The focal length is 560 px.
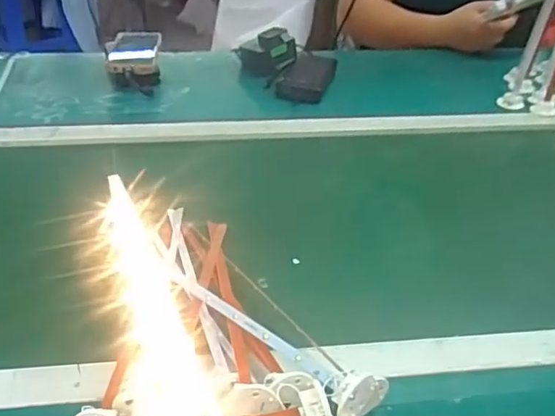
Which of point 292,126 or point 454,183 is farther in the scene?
point 292,126

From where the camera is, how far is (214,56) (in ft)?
3.542

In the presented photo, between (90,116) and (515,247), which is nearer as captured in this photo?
(515,247)

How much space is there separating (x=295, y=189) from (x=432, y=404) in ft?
1.104

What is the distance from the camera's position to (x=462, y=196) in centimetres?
74.6

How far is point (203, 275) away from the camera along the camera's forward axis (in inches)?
20.81

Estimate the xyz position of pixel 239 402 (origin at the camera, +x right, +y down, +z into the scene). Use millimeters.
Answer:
(-28, 138, 381)

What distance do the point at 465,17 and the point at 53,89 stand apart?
2.538ft

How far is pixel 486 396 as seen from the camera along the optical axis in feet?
1.518

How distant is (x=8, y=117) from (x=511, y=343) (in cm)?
70.8

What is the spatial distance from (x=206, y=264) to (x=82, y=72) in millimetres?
573

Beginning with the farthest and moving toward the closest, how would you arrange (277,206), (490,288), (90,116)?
(90,116), (277,206), (490,288)

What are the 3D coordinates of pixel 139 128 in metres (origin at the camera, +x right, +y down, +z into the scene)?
(-0.207, -0.114, 0.817)

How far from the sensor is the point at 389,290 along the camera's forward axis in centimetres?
67.2

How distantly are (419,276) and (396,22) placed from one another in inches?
28.43

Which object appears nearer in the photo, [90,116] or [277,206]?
[277,206]

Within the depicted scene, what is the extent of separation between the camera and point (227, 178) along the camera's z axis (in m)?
0.723

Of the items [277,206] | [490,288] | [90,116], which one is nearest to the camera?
[490,288]

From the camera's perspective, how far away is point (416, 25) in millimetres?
1216

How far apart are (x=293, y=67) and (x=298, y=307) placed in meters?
0.484

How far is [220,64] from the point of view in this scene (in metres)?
1.064

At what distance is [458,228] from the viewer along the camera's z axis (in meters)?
0.695

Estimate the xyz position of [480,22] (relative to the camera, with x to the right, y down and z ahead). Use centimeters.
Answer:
(35.9, -33.0, 114.6)
